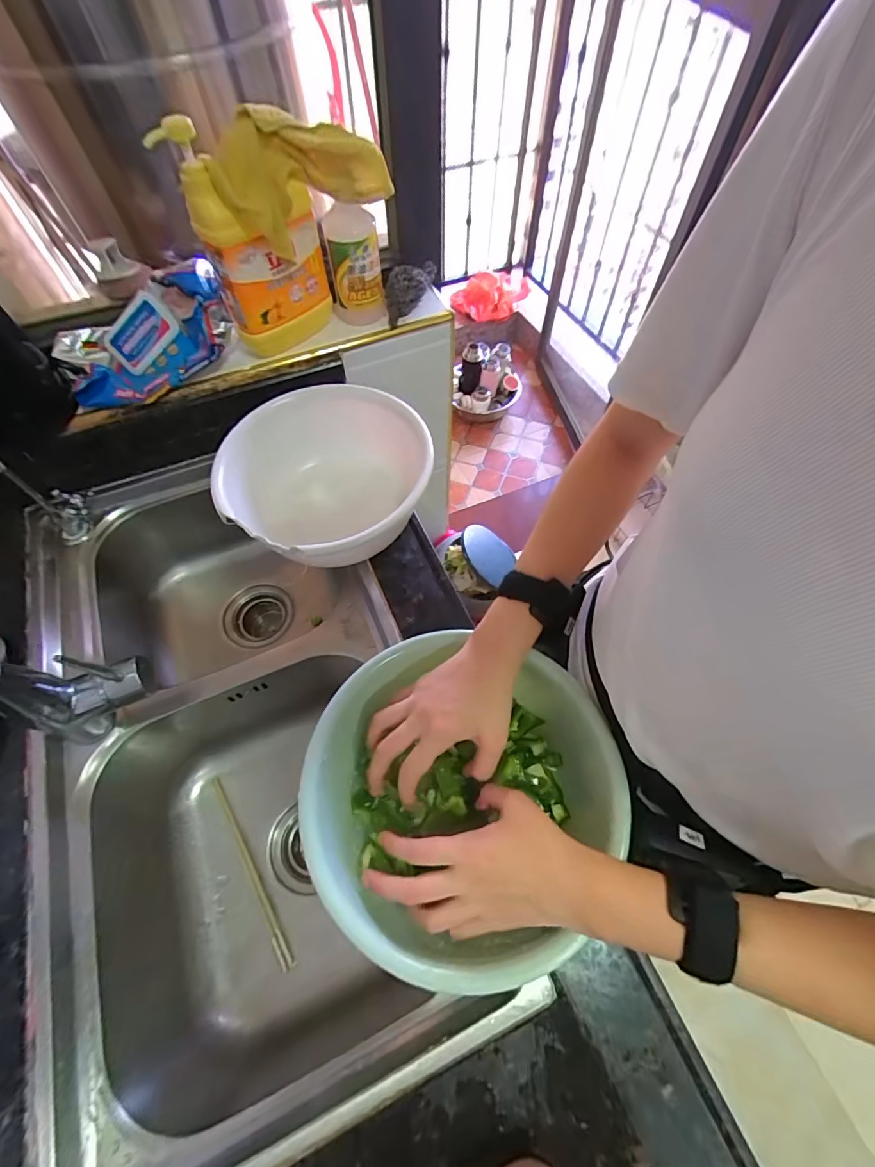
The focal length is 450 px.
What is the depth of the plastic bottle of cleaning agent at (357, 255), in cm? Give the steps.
Edges: (341, 202), (365, 325)
True size ≈ 18.3 cm
Size in the image = √((365 - 341)² + (325 - 202)²) = 125 px
Distance from the camera = focal length · true size / size in the image = 450 · 18.3 / 125 = 65.9 cm
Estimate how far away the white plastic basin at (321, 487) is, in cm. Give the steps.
Edges: (209, 476), (430, 476)
True size ≈ 28.1 cm
Size in the image = 430 - 209 = 221 px
Distance from the camera = focal length · true size / size in the image = 450 · 28.1 / 221 = 57.2 cm
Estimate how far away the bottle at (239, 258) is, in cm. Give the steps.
Edges: (178, 114), (293, 348)
True size ≈ 34.0 cm
Size in the image = √((293 - 178)² + (348 - 114)²) = 261 px
Distance from the camera = focal length · true size / size in the image = 450 · 34.0 / 261 = 58.6 cm
